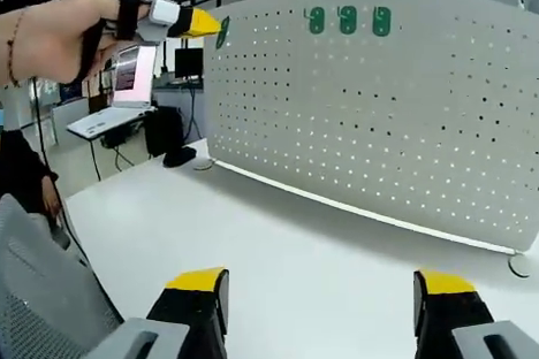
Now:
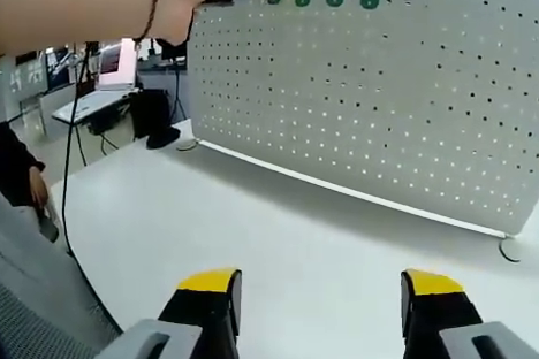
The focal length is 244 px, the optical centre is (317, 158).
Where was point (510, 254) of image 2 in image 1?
[520, 270]
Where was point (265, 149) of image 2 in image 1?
[281, 171]
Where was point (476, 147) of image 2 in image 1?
[485, 168]
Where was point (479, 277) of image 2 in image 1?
[489, 293]
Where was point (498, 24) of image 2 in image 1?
[504, 47]
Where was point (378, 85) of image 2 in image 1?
[391, 111]
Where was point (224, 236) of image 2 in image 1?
[242, 255]
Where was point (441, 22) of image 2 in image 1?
[450, 47]
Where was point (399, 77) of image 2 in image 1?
[410, 102]
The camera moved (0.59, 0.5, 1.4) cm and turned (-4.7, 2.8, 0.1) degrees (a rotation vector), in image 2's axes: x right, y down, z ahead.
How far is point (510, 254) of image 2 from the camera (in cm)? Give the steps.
Match in image 1: (520, 270)
Lens distortion: too large to triangulate
Depth by eye: about 27.1 cm
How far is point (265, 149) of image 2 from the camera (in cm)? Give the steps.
Match in image 1: (281, 171)
Lens distortion: small
With the camera's turn undone = (281, 171) rotated by (4.7, -2.8, -0.1) degrees = (269, 151)
Disparity in x = 269 - 265 = 4 px, too small to triangulate
Depth by eye: about 45.2 cm
